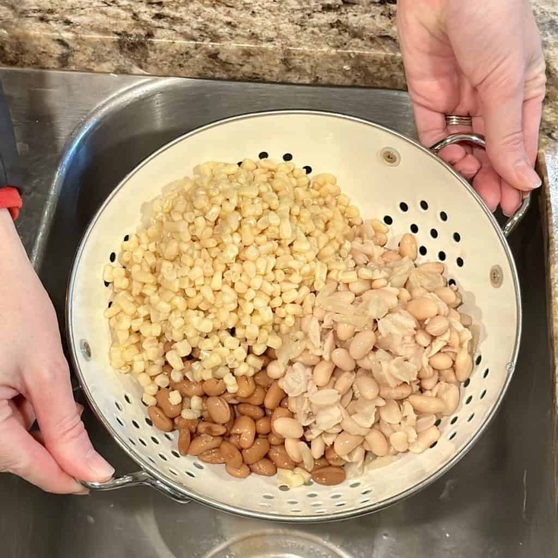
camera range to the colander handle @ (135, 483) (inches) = 19.8
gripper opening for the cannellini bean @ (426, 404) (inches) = 0.4
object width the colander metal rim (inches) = 9.2
